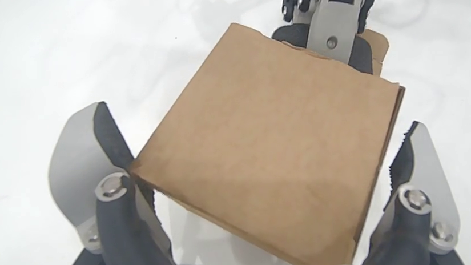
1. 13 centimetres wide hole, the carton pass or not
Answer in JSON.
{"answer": true}
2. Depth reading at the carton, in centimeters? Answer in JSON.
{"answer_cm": 10.2}
